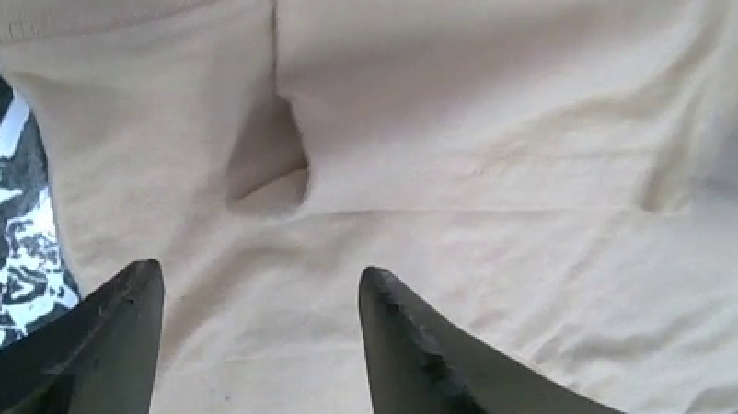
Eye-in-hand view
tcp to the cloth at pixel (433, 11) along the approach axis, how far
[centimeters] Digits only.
8.8

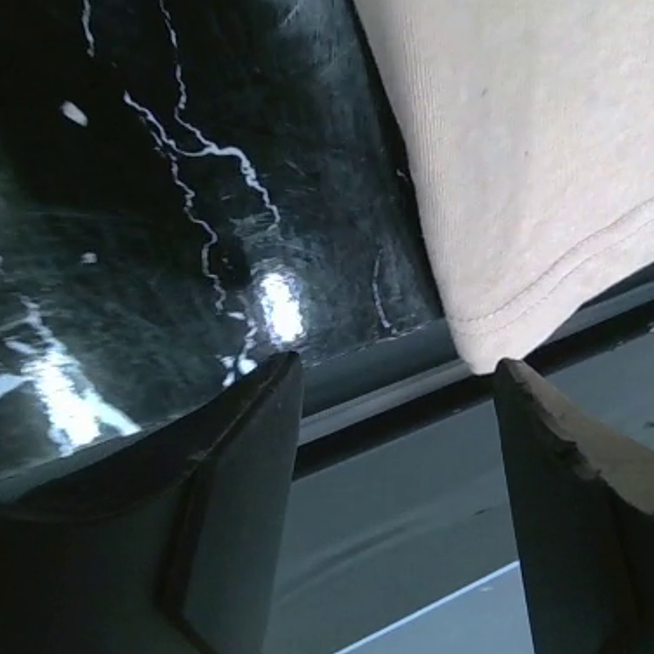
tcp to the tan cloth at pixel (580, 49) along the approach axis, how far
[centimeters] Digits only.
5.4

